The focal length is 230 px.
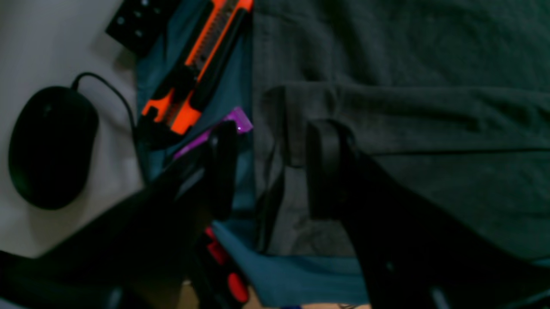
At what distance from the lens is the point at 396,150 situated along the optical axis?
0.192 meters

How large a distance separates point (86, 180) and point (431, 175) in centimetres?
30.5

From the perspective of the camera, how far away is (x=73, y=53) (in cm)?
21.4

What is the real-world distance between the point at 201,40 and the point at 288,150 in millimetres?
112

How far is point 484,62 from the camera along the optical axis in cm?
18.4

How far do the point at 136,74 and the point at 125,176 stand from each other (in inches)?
3.67

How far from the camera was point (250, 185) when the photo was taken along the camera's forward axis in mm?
202

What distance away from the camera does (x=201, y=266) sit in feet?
0.591

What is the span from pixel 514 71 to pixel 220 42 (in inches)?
9.26

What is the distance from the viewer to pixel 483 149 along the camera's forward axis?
18.7 cm

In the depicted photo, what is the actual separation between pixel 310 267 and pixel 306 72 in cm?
16.5

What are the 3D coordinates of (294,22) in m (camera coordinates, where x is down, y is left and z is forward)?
(-0.113, -0.012, 0.195)

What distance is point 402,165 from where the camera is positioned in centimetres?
19.2

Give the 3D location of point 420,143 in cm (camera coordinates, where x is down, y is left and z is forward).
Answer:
(-1.1, -11.5, 19.0)

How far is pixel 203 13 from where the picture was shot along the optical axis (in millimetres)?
186

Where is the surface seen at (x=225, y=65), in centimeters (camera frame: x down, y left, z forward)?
(-7.7, 4.6, 19.7)

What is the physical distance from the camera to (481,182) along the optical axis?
0.614 ft

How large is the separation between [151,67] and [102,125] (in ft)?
0.232
